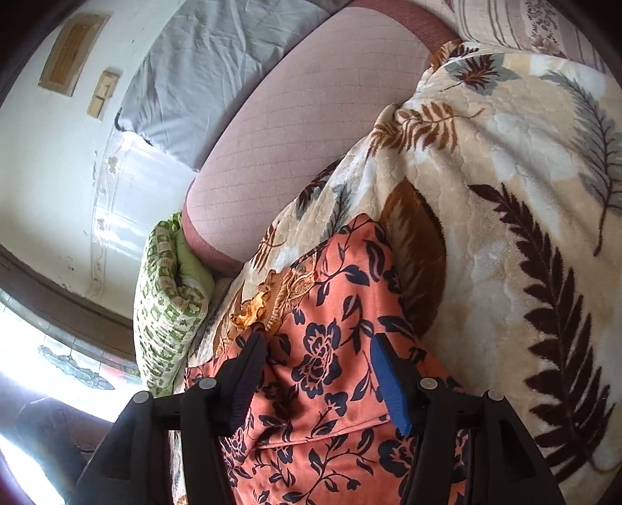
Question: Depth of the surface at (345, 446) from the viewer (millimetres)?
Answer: It's about 156 mm away.

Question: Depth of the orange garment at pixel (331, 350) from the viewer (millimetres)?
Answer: It's about 202 mm away.

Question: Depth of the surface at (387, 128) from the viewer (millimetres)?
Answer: It's about 279 mm away.

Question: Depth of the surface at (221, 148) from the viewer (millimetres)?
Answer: It's about 439 mm away.

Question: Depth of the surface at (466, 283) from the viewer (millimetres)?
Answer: It's about 150 mm away.

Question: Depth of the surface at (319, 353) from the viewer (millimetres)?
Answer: It's about 216 mm away.

